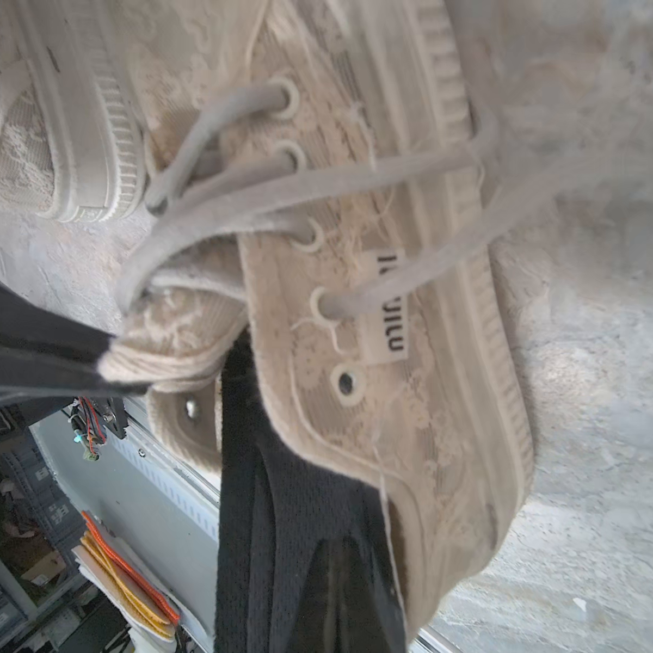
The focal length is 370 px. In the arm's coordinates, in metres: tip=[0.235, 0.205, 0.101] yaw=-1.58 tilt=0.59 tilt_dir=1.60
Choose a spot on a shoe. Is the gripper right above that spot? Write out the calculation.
Shoe: at (14, 87)
Where the gripper would land: (449, 385)
Gap right in the picture ≈ -0.184 m
Gap up in the picture ≈ 0.106 m
Picture right, in the arm's axes = (cos(yaw), sin(yaw)) = (cos(-1.58), sin(-1.58)) = (-0.009, -1.000)
Picture up, in the arm's axes = (-sin(yaw), cos(yaw)) = (1.000, -0.009)
Move = gap right × picture right + gap up × picture up = -0.184 × (-0.009, -1.000) + 0.106 × (1.000, -0.009) = (0.108, 0.183) m
New position = tip + move = (0.235, 0.205) + (0.108, 0.183) = (0.343, 0.388) m
Length of the move = √(0.108² + 0.183²) = 0.212 m
Lined up (within 0.02 m)? 0.212 ≥ 0.02, so no
